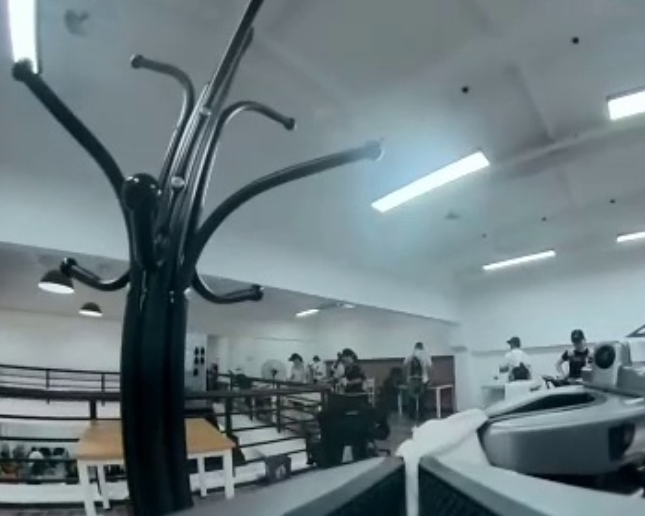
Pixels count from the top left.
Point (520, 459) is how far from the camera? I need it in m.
Somewhere near 0.081 m.
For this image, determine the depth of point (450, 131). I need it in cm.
264.7 cm or so.
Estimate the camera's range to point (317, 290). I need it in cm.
Close to 349.7 cm.
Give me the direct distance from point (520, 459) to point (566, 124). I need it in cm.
Close to 331.1 cm.
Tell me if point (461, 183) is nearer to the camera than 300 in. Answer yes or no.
yes
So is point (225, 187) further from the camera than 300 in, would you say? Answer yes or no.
no
